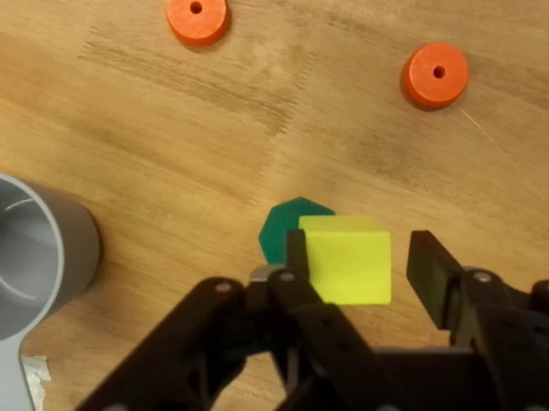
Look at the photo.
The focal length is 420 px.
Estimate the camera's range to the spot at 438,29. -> 25.5 cm
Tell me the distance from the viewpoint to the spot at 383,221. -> 25.6 cm
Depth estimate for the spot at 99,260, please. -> 26.0 cm
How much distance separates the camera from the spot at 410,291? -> 25.5 cm
